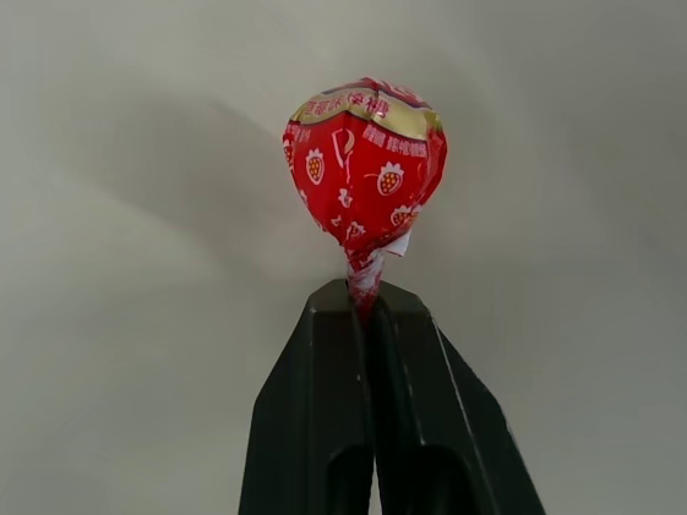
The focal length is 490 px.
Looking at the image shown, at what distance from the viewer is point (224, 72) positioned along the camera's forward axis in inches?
3.91

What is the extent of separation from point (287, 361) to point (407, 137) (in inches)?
1.55

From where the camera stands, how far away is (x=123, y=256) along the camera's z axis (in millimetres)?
100

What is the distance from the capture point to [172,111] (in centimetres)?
9.9

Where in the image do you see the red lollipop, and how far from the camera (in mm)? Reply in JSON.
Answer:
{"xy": [364, 160], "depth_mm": 76}

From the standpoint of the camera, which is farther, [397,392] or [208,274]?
[208,274]

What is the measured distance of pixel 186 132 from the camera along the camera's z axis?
100 mm

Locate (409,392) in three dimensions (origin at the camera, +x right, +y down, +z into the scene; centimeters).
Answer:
(0.9, 1.8, 6.4)

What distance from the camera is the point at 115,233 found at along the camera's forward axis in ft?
0.33

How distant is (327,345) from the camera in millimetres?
69

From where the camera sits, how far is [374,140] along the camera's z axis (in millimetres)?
76

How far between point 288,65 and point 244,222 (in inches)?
1.34

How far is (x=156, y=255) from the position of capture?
0.332ft

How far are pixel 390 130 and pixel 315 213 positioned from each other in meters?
0.02

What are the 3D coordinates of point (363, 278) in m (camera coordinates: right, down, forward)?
(0.003, 0.004, 0.084)

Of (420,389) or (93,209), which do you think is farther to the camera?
(93,209)
